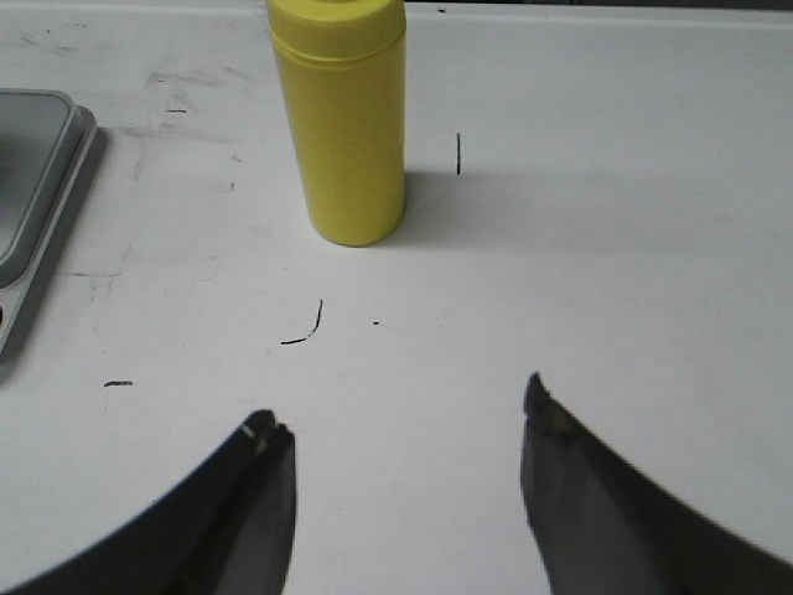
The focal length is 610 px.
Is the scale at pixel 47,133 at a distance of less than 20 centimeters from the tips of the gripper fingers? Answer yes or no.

No

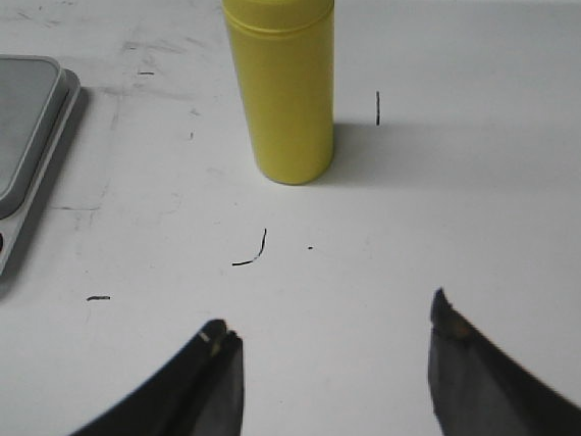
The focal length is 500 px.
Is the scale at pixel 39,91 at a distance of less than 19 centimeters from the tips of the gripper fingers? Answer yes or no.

No

